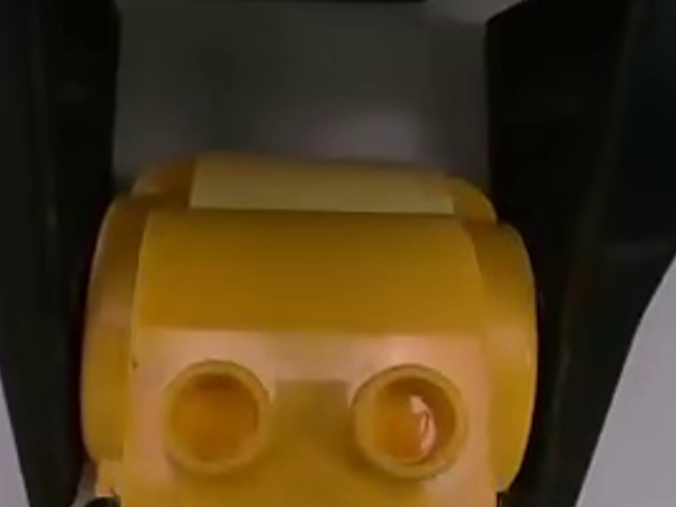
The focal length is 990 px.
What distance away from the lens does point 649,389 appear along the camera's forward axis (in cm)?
15.3

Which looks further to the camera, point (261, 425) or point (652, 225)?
point (652, 225)

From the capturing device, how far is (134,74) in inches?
6.27

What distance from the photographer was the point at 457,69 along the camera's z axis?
0.543 ft

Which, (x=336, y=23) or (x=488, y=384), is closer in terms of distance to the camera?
(x=488, y=384)

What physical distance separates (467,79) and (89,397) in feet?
0.300

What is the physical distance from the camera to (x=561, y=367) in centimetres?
11.9

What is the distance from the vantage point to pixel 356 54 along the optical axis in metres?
0.165

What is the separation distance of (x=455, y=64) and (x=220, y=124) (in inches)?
1.61

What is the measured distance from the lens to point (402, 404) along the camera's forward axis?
0.087 meters

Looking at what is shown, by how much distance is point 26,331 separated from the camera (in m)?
0.111

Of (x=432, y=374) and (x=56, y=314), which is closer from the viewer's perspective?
(x=432, y=374)

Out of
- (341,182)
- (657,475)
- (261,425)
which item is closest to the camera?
(261,425)

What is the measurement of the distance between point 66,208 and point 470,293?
0.046 meters

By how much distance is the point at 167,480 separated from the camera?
8.4cm

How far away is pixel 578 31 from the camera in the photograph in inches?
4.47

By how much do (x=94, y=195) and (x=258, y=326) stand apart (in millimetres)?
42

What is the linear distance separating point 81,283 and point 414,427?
4.8 centimetres

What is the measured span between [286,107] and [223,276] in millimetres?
74

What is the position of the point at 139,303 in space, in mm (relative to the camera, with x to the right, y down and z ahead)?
(-18, 5, 89)

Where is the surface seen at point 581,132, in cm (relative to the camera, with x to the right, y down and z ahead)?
(2.7, -1.4, 11.2)

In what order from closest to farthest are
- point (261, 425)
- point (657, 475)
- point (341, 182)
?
1. point (261, 425)
2. point (341, 182)
3. point (657, 475)

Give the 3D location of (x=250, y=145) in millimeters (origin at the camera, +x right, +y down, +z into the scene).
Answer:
(-14, -18, 158)
